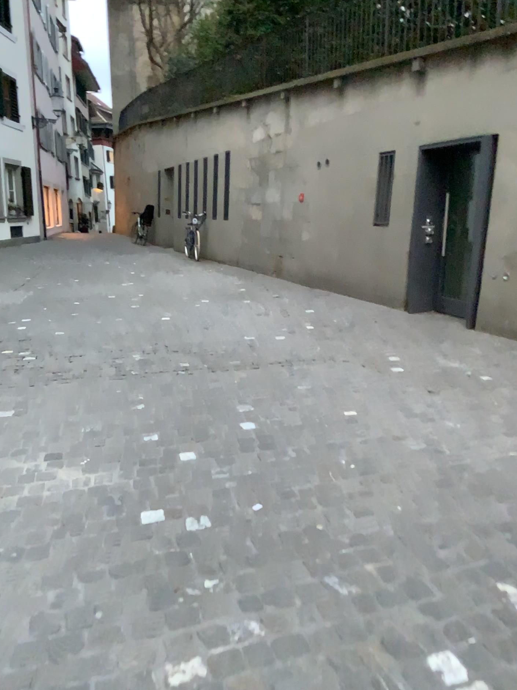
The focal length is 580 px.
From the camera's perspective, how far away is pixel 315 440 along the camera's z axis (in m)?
3.30

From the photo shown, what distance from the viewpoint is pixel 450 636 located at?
1772 mm

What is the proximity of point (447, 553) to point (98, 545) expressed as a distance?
1.35m

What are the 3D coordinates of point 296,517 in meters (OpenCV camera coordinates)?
(0.16, 0.74, 2.49)

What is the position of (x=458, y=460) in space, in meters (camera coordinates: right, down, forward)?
(1.04, 0.60, 3.02)

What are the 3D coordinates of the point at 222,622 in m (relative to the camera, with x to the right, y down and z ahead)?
(-0.11, 0.88, 1.85)

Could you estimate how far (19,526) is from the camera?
2.46m

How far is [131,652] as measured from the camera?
1725 millimetres

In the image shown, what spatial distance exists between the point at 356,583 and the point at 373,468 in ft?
3.18

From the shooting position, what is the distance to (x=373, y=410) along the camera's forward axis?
3.77 metres

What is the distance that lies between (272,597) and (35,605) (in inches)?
31.2

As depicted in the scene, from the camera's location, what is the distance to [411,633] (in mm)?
1785

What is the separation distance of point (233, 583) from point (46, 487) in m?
1.20

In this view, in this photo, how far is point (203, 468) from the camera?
2978 millimetres

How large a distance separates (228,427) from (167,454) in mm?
494

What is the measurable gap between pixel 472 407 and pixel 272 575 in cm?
220

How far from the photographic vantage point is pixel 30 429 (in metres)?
3.51

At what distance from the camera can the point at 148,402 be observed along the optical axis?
3961 millimetres
